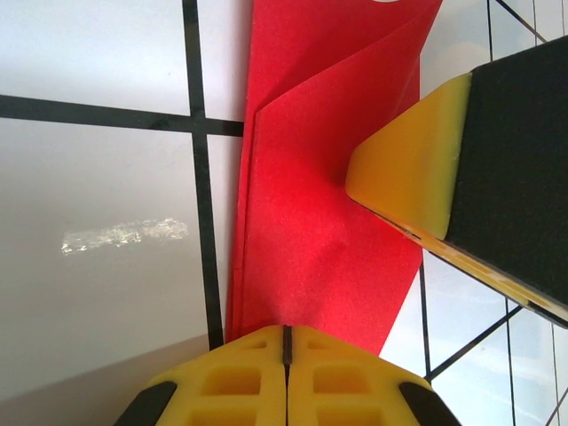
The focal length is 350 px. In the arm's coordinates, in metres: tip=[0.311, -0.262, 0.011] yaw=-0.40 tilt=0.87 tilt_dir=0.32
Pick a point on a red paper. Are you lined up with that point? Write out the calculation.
Red paper: at (318, 264)
Spot straight below the gripper: (274, 338)
Offset right in the image ≈ 0.014 m
Offset up in the image ≈ 0.020 m
Image right, in the arm's axes = (cos(yaw), sin(yaw)) = (cos(-0.40), sin(-0.40)) = (0.921, -0.389)
Image up, in the arm's axes = (-sin(yaw), cos(yaw)) = (0.389, 0.921)
Move = offset right × image right + offset up × image up = 0.014 × (0.921, -0.389) + 0.020 × (0.389, 0.921) = (0.021, 0.013) m
Target = tip + move = (0.311, -0.262) + (0.021, 0.013) = (0.332, -0.249) m
Distance to move = √(0.021² + 0.013²) = 0.025 m
Lined up (within 0.02 m)? 0.025 ≥ 0.02, so no
